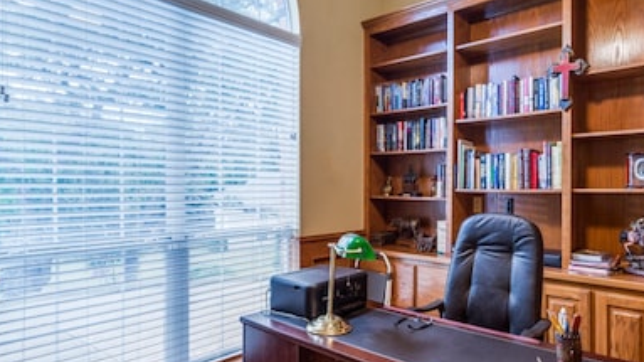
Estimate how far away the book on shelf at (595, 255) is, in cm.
239.6
